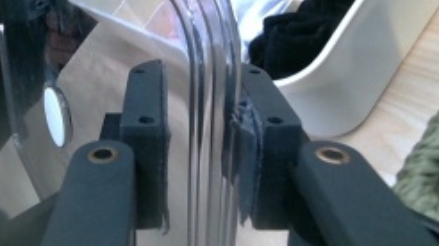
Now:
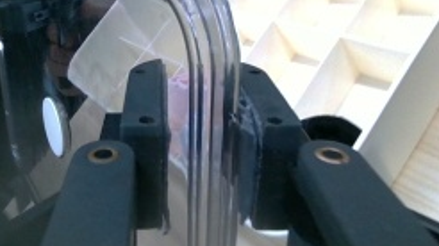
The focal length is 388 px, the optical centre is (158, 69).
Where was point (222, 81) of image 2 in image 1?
moved
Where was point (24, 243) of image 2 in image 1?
on the gripper
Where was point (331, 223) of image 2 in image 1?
on the gripper
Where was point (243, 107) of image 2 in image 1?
on the gripper
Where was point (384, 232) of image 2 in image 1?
on the gripper
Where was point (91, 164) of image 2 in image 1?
on the gripper
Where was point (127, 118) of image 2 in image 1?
on the gripper
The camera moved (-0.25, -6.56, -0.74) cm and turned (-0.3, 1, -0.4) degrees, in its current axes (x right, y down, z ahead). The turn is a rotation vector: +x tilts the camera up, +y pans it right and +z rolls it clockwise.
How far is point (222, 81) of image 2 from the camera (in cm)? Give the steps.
Match in image 1: it moved, so can't triangulate
Depth ≈ 8.6 cm
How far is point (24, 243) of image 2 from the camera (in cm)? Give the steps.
Match in image 1: it moves with the camera, so can't triangulate
Depth ≈ 5.9 cm
